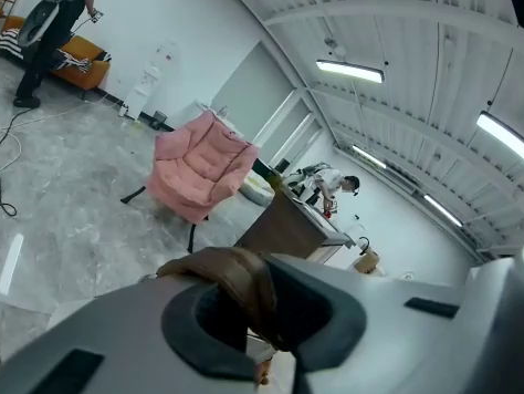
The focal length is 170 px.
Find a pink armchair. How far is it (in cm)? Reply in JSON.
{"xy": [202, 165], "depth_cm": 134.2}
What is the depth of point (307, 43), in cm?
251.0
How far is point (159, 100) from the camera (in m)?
2.531
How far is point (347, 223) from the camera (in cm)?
461.4
